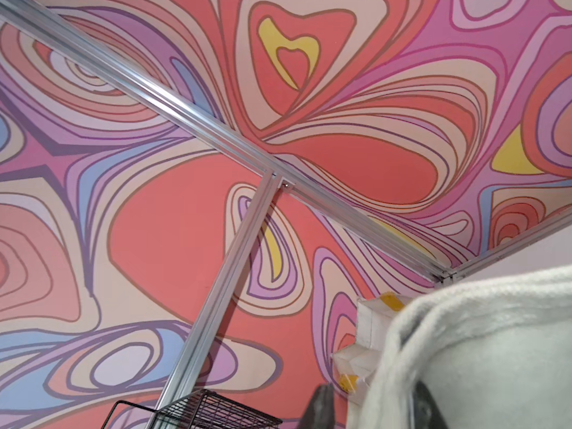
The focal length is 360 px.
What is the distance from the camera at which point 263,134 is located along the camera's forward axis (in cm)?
70.6

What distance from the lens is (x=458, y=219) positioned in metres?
0.704

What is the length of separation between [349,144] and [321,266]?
0.236 meters

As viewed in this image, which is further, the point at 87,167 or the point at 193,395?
the point at 87,167

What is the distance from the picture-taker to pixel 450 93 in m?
0.511

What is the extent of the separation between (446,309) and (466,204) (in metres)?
0.667

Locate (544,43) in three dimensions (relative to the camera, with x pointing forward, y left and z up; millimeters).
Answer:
(411, -349, 220)

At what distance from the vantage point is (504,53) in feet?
1.441

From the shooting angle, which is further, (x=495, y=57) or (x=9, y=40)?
(x=9, y=40)

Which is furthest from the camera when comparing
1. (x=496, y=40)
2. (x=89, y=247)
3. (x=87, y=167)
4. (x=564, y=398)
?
(x=87, y=167)

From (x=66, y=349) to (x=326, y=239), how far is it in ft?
1.438

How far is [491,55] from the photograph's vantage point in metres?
0.449

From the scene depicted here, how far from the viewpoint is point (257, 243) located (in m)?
0.687

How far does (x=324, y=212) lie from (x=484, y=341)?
0.687 metres

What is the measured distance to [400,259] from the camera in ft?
2.689

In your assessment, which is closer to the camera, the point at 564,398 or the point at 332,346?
the point at 564,398

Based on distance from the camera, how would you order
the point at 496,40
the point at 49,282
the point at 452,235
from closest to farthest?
the point at 496,40
the point at 49,282
the point at 452,235

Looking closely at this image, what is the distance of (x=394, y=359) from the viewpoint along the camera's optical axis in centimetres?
8.5

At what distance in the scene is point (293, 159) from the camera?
73.0 centimetres

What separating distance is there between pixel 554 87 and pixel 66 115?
2.463 feet

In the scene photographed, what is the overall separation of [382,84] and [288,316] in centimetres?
40.5

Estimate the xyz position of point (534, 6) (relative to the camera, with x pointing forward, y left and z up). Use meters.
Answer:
(0.388, -0.315, 0.250)

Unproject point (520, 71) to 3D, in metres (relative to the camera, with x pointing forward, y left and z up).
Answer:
(0.447, -0.338, 0.195)
